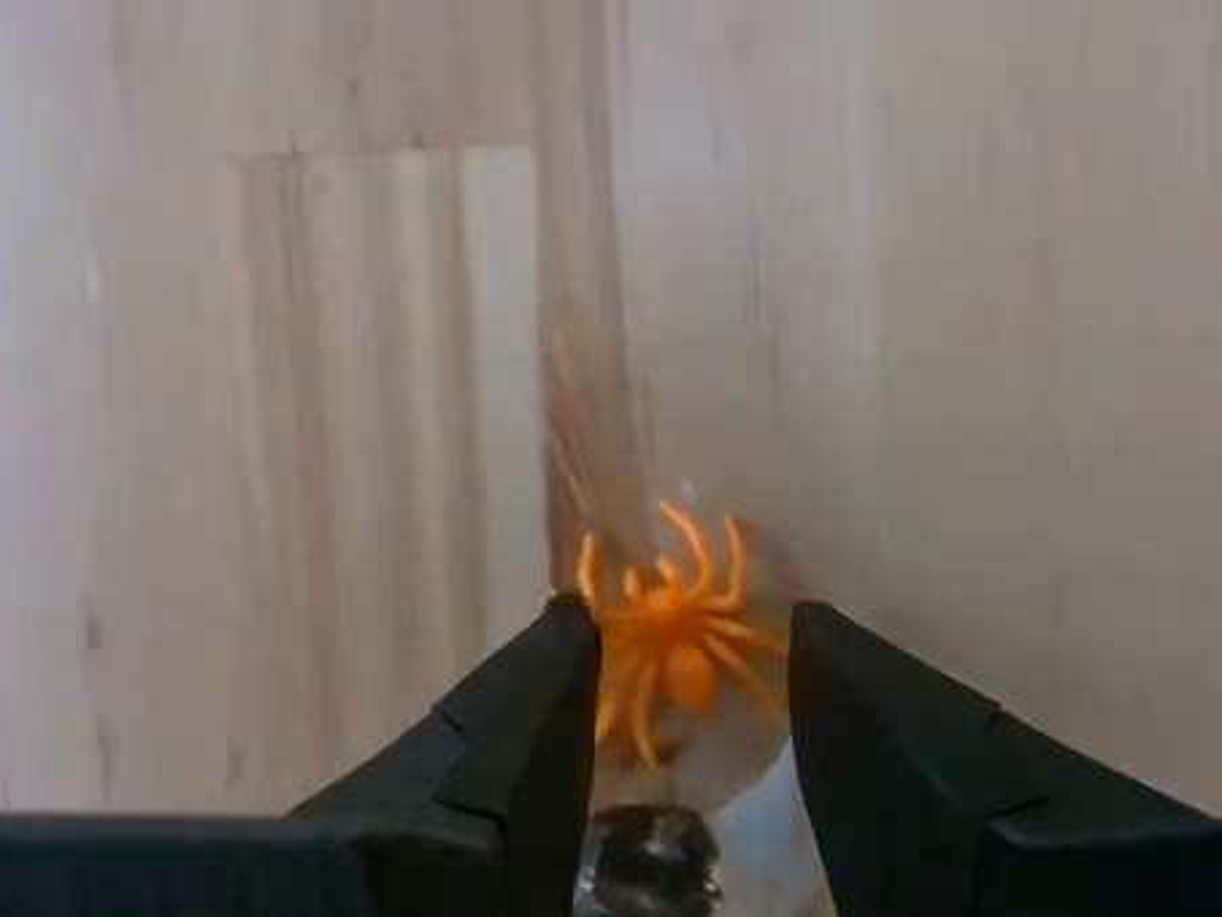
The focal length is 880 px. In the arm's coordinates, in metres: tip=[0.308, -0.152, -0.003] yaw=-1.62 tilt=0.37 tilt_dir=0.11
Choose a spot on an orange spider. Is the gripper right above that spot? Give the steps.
Orange spider: pixel (674, 631)
Going straight down, the gripper lands at: (701, 640)
Offset right in the picture ≈ -0.003 m
Offset up in the picture ≈ 0.001 m
Picture right, in the arm's axes = (cos(yaw), sin(yaw)) = (cos(-1.62), sin(-1.62)) = (-0.049, -0.999)
Picture up, in the arm's axes = (-sin(yaw), cos(yaw)) = (0.999, -0.049)
Move = offset right × picture right + offset up × picture up = -0.003 × (-0.049, -0.999) + 0.001 × (0.999, -0.049) = (0.001, 0.003) m
New position = tip + move = (0.308, -0.152) + (0.001, 0.003) = (0.309, -0.149) m
Distance to move = √(0.001² + 0.003²) = 0.003 m
Lined up (within 0.02 m)? 0.003 < 0.02, so yes
